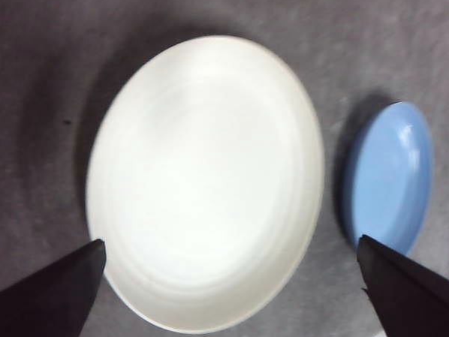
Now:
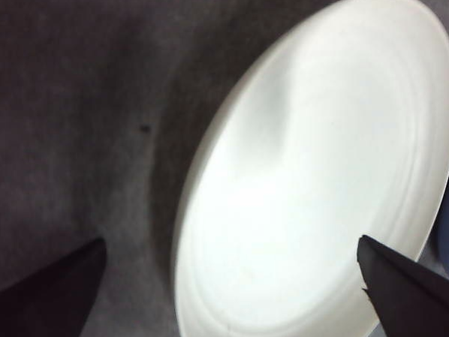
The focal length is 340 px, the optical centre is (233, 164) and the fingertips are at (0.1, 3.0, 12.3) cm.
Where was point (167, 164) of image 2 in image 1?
[85, 148]
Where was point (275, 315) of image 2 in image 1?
[191, 275]
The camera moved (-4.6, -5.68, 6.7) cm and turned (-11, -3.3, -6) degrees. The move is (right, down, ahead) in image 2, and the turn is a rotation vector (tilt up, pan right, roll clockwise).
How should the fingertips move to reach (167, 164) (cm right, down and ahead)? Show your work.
Match in image 1: (85, 148)
Lens distortion: small
Without the rotation = (85, 148) rotated by (11, 3.3, 6) degrees = (109, 68)
Disparity in y = 68 - 164 = -96 px
Pixels from centre = 68 - 164 = -96 px
Depth = (focal length × move down - pixels from centre × move ahead) / disparity = (340 × (-5.68) - (-96) × 6.7) / (-96) = (-1931.2 - (-643.2)) / (-96) = -1288 / (-96) = 13.4 cm
Right of the camera = (x - centre x) × depth / focal length = (167 - 233) × 13.4 / 340 = -2.6 cm
Down from the camera = (y - centre y) × depth / focal length = (164 - 164) × 13.4 / 340 = 0.0 cm
From the fingertips = (right, down, depth) - fingertips = (-2.6, 0.0, 13.4) - (0.1, 3.0, 12.3) = (-2.7, -3.0, 1.1) cm
Between the fingers? no
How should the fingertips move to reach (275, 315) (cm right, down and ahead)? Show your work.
Match in image 1: (191, 275)
Lens distortion: small
Without the rotation = (191, 275) rotated by (11, 3.3, 6) degrees = (205, 202)
Disparity in y = 202 - 315 = -113 px
Pixels from centre = 202 - 164 = 38 px
Depth = (focal length × move down - pixels from centre × move ahead) / disparity = (340 × (-5.68) - 38 × 6.7) / (-113) = (-1931.2 - 254.6) / (-113) = -2185.8 / (-113) = 19.3 cm
Right of the camera = (x - centre x) × depth / focal length = (275 - 233) × 19.3 / 340 = 2.4 cm
Down from the camera = (y - centre y) × depth / focal length = (315 - 164) × 19.3 / 340 = 8.6 cm
From the fingertips = (right, down, depth) - fingertips = (2.4, 8.6, 19.3) - (0.1, 3.0, 12.3) = (2.3, 5.6, 7.0) cm
Between the fingers? no
